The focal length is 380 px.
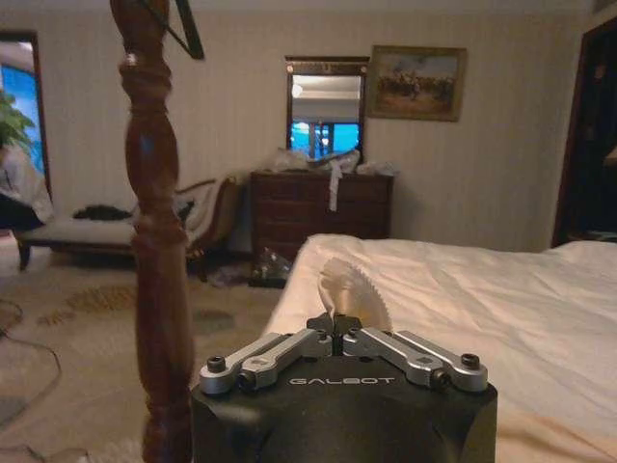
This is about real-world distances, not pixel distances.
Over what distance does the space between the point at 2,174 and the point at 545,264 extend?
3.582 m

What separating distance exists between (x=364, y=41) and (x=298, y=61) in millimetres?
623

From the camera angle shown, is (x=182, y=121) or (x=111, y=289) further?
(x=182, y=121)

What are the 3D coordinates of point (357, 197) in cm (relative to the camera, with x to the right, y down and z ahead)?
(38.7, -32.3, 313.5)

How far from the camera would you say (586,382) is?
625 mm

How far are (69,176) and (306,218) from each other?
8.234ft

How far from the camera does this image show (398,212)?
3.651 meters

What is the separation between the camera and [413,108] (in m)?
3.469

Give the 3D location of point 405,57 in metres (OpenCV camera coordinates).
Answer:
(0.854, -1.610, 3.393)

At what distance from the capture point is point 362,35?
3387 mm

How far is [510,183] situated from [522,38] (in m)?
1.273

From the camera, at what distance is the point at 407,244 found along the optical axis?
1.644m

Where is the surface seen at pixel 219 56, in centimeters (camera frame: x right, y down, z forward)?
(-84.2, -166.7, 349.5)

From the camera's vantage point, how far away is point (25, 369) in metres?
1.714

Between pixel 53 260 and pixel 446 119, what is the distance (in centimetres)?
385.6

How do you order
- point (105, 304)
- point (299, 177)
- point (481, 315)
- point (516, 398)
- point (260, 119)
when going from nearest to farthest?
point (516, 398) → point (481, 315) → point (105, 304) → point (299, 177) → point (260, 119)

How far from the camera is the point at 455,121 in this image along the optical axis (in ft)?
11.397

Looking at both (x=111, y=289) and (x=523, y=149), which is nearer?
(x=111, y=289)

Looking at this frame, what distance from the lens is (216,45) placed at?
3479 millimetres

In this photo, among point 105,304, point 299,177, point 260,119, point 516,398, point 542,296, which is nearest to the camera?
point 516,398

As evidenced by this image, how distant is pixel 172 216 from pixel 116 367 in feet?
4.899

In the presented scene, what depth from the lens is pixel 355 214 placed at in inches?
124.47

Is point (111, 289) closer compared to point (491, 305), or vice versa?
point (491, 305)
